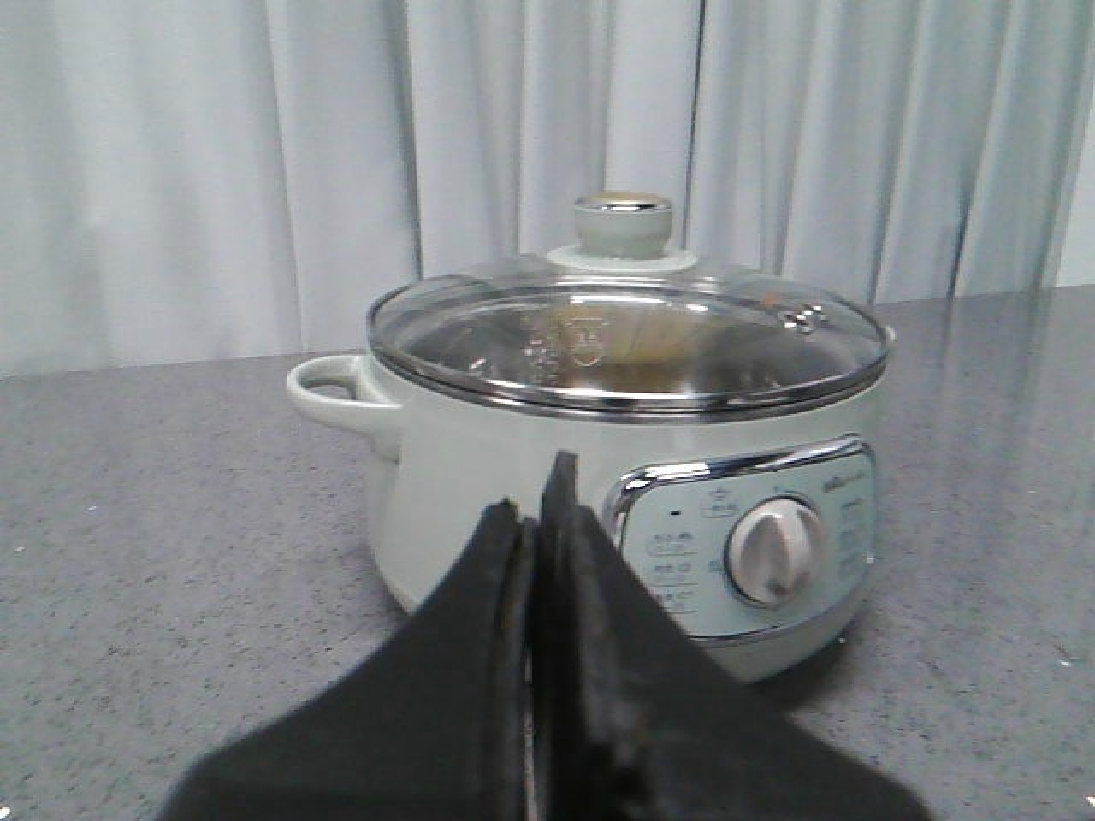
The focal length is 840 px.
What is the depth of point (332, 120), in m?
0.730
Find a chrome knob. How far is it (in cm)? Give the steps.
Pixel: (777, 543)
Endpoints: (737, 588), (814, 512)
Size in the image = sqrt((814 - 737)**2 + (588 - 512)**2) = 108 px
Real size ~ 3.9 cm
Depth = focal length * real size / size in the image = 840 * 3.9 / 108 = 30.3 cm
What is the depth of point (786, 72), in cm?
85.0
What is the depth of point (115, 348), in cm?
74.3
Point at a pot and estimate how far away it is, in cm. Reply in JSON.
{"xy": [716, 522], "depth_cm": 29.6}
